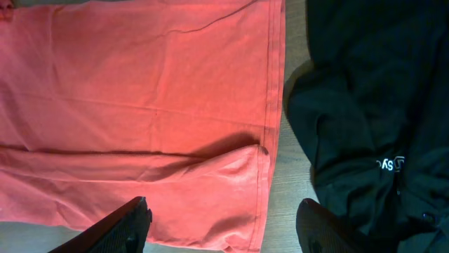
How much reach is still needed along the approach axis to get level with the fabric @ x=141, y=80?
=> 0.251 m.
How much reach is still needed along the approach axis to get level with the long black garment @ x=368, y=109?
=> 0.179 m.
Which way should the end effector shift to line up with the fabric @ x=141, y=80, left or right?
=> Left.
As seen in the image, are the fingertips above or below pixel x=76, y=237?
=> Above.
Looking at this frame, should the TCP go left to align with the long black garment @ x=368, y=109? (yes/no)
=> No.
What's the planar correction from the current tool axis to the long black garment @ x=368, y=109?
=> Right 0.171 m, down 0.022 m.
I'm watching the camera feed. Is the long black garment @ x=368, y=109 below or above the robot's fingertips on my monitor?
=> Above.
